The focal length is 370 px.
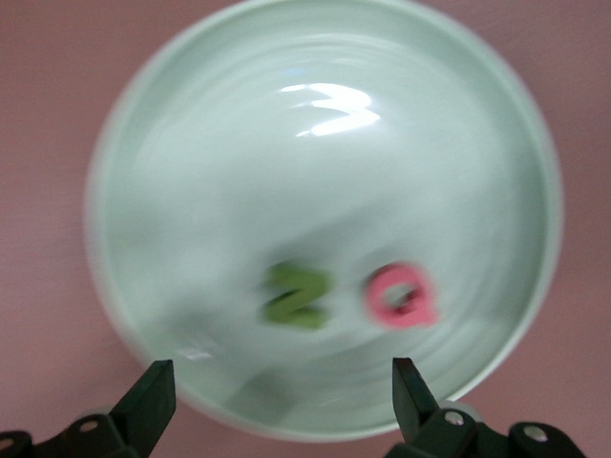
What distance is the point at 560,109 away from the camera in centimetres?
16.4

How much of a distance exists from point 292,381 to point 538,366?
13.1 cm

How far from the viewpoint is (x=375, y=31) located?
14.5 cm

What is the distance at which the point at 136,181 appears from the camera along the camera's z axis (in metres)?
0.165

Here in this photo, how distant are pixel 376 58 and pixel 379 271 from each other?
0.096 m

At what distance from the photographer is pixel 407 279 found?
0.586ft

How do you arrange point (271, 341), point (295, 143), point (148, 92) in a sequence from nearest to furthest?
point (148, 92) → point (295, 143) → point (271, 341)

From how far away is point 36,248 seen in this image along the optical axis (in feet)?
0.617

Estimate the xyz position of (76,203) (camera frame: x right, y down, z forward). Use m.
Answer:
(-0.114, -0.013, 0.182)

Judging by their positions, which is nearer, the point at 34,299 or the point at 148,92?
the point at 148,92

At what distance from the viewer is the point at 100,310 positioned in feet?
0.639

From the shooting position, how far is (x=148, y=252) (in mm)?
175

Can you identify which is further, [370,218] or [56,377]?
[56,377]

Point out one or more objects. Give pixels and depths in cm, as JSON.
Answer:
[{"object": "pink letter", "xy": [401, 296], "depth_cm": 18.2}]

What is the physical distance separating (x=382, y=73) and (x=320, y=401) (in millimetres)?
159

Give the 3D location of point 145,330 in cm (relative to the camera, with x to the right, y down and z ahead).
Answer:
(-7.7, 4.7, 17.4)

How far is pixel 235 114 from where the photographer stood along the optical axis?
16.5 centimetres

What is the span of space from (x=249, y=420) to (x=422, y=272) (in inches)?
4.41
